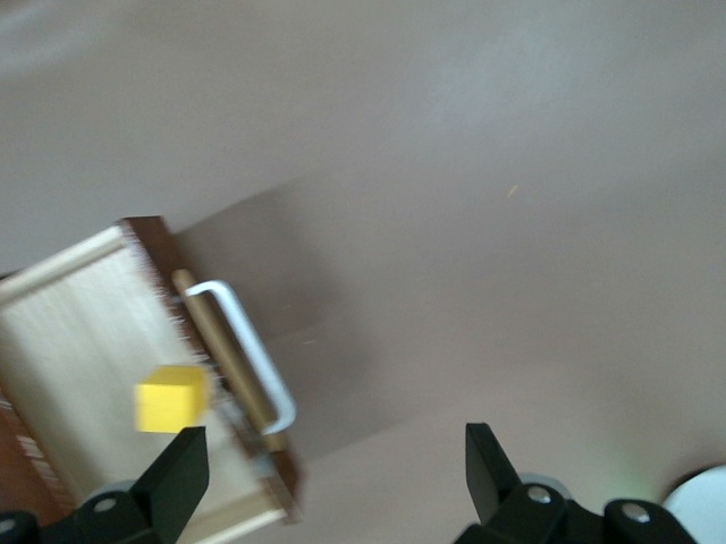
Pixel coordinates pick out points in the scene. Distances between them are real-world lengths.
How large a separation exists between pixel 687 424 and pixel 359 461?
1.456ft

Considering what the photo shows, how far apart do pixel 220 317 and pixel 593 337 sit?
45.7 cm

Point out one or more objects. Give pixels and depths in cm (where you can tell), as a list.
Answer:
- handle (252, 354)
- block (171, 399): 42.1 cm
- drawer (67, 340): 45.6 cm

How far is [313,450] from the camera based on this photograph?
1.984ft

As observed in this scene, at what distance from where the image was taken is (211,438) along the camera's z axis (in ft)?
1.581

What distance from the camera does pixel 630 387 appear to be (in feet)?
1.876

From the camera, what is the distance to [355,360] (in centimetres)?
57.7

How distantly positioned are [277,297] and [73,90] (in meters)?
0.345

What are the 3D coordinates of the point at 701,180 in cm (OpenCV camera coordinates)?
(39.9, -11.1, 51.6)

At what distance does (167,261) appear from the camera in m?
0.410

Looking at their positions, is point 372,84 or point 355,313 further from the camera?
point 355,313

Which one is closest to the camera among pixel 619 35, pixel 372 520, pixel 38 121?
pixel 619 35

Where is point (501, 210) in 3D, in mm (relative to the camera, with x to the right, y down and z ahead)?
(165, -77, 532)

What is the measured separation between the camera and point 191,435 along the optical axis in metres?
0.140

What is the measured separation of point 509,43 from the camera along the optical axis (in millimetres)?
494

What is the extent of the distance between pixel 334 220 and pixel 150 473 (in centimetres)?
43.9

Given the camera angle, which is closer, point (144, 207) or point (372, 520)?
point (144, 207)

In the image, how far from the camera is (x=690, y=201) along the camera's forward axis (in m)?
0.522
